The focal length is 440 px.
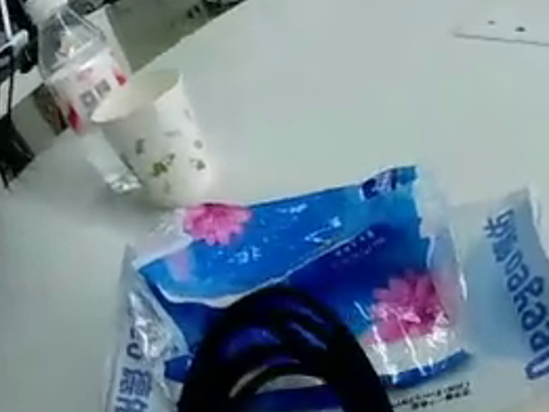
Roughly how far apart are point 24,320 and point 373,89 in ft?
1.042

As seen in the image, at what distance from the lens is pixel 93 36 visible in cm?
29.5

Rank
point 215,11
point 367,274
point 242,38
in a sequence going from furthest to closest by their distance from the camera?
point 215,11, point 242,38, point 367,274

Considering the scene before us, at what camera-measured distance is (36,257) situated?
0.338m

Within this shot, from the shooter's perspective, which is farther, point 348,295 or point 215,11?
point 215,11

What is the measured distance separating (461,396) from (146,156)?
0.732 feet

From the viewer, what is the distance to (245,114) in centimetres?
37.6

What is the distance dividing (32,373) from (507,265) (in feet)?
0.899

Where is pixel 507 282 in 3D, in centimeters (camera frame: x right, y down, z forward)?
(9.0, 2.9, 15.4)

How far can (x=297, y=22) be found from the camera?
540 millimetres

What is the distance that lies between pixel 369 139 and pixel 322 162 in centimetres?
3.5

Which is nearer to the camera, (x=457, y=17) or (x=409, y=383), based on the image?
(x=409, y=383)

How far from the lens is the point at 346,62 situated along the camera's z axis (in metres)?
0.395

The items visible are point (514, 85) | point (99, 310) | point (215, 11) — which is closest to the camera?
point (99, 310)

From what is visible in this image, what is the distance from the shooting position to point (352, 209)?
0.203 m

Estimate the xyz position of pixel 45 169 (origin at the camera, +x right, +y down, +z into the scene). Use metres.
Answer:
(-0.275, -0.047, 0.480)

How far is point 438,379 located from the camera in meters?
0.142

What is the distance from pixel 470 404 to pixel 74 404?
0.199 metres

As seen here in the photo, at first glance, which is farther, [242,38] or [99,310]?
[242,38]

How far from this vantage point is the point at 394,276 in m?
0.170

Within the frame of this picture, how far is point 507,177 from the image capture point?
0.218m

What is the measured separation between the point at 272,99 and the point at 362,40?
0.123 metres

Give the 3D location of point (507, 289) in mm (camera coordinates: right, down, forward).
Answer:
(89, 32, 152)
